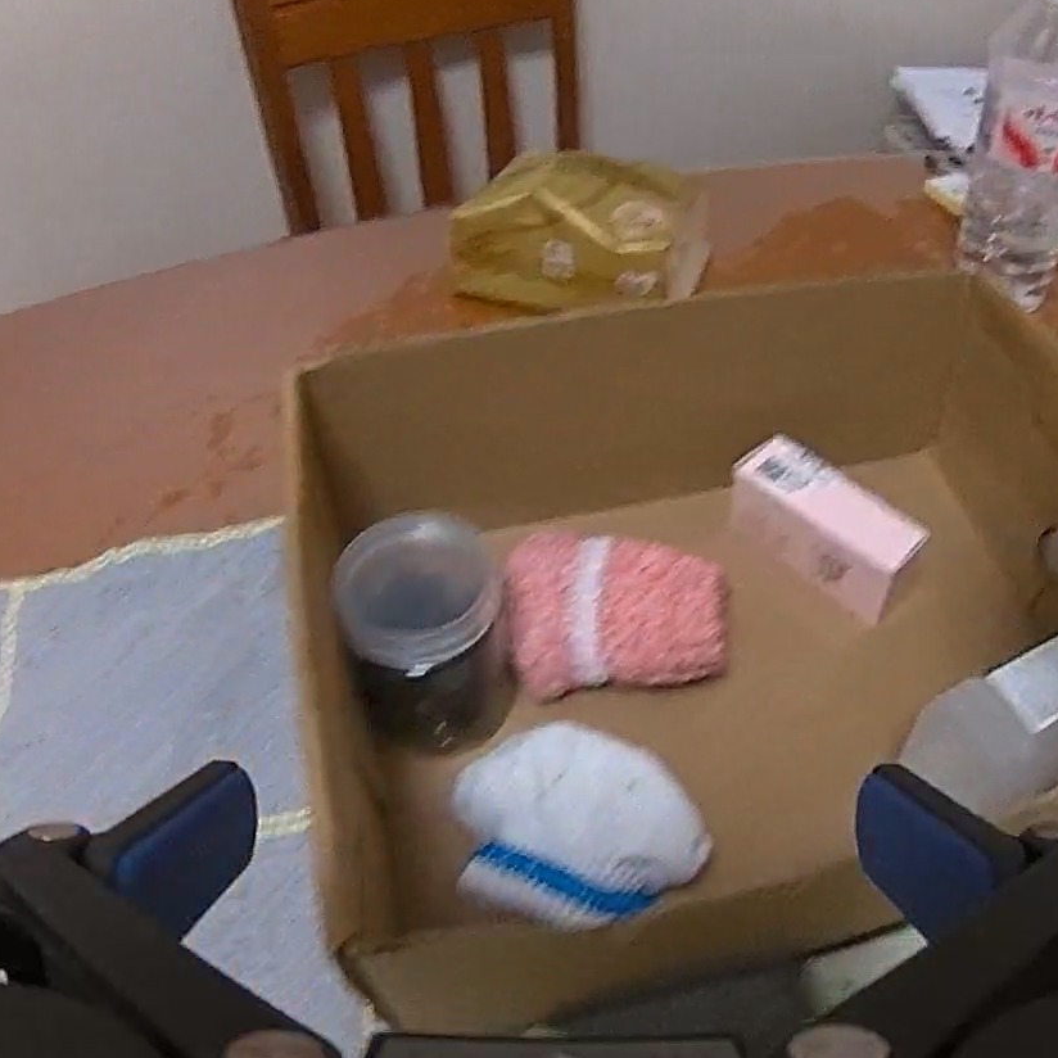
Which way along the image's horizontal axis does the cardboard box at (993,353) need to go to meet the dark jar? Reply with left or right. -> left
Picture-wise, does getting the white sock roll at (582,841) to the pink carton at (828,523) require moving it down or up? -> up
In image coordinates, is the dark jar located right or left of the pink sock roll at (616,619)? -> left
